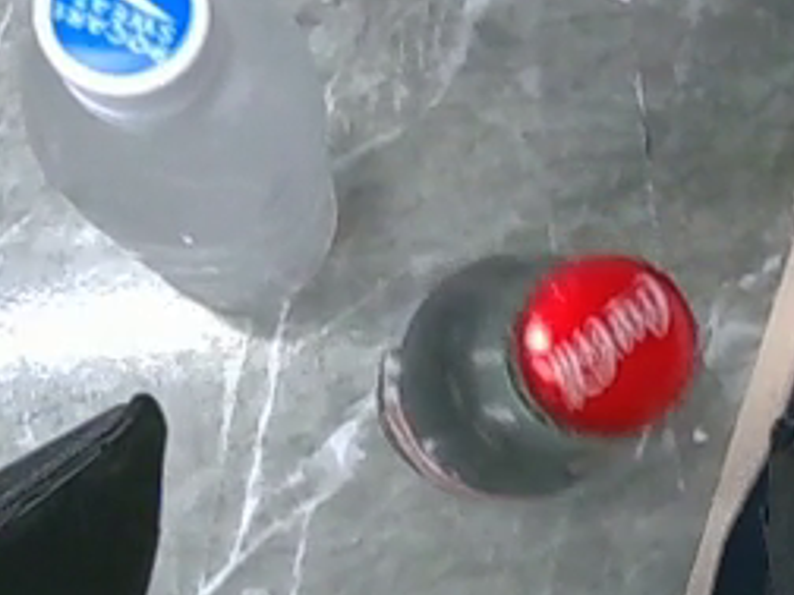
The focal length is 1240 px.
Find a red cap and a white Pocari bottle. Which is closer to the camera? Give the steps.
Red cap: at (603, 332), depth ≈ 17.6 cm
White Pocari bottle: at (171, 83), depth ≈ 21.3 cm
Compare the depths: 17.6 < 21.3
Answer: red cap
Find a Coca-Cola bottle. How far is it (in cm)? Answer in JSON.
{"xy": [534, 366], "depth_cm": 17.5}
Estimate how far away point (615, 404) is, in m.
0.176
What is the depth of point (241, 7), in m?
0.250
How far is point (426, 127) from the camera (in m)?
0.426
